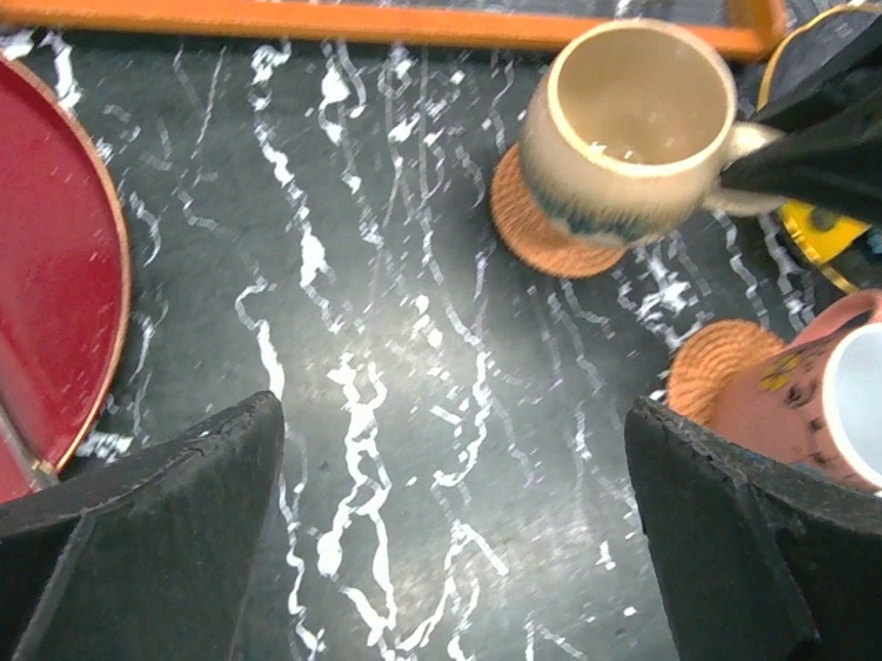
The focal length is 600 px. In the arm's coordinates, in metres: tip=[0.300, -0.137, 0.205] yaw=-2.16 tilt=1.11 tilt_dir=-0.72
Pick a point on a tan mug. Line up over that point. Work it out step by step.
Tan mug: pixel (633, 131)
Going straight down, the gripper lands at: (369, 438)
Gap right in the picture ≈ 0.128 m
Gap up in the picture ≈ 0.161 m
Picture right, in the arm's axes = (cos(yaw), sin(yaw)) = (cos(-2.16), sin(-2.16)) = (-0.556, -0.831)
Picture up, in the arm's axes = (-sin(yaw), cos(yaw)) = (0.831, -0.556)
Move = gap right × picture right + gap up × picture up = 0.128 × (-0.556, -0.831) + 0.161 × (0.831, -0.556) = (0.063, -0.196) m
New position = tip + move = (0.300, -0.137) + (0.063, -0.196) = (0.363, -0.333) m
Length of the move = √(0.063² + (-0.196)²) = 0.206 m
Lined up before the move (within 0.02 m)? 0.206 ≥ 0.02, so no
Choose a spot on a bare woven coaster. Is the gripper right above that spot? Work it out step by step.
Bare woven coaster: pixel (547, 248)
Going straight down, the gripper lands at: (369, 438)
Gap right in the picture ≈ 0.104 m
Gap up in the picture ≈ 0.116 m
Picture right, in the arm's axes = (cos(yaw), sin(yaw)) = (cos(-2.16), sin(-2.16)) = (-0.556, -0.831)
Picture up, in the arm's axes = (-sin(yaw), cos(yaw)) = (0.831, -0.556)
Move = gap right × picture right + gap up × picture up = 0.104 × (-0.556, -0.831) + 0.116 × (0.831, -0.556) = (0.039, -0.151) m
New position = tip + move = (0.300, -0.137) + (0.039, -0.151) = (0.339, -0.288) m
Length of the move = √(0.039² + (-0.151)²) = 0.156 m
Lined up (within 0.02 m)? 0.156 ≥ 0.02, so no
